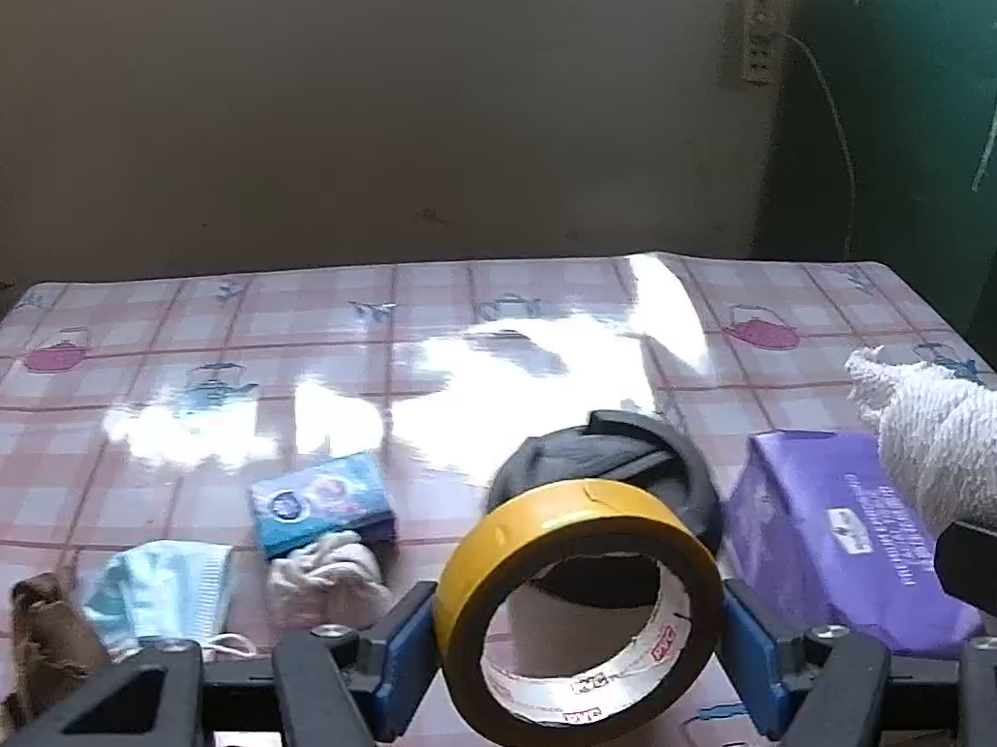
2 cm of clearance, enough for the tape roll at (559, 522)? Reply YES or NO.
NO.
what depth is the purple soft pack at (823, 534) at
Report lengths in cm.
30 cm.
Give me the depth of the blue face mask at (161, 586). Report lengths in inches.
11 in.
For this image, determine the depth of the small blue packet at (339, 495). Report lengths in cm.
35 cm.
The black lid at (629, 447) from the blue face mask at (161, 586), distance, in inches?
9 in.
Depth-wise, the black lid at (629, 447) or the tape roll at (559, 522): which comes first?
The tape roll.
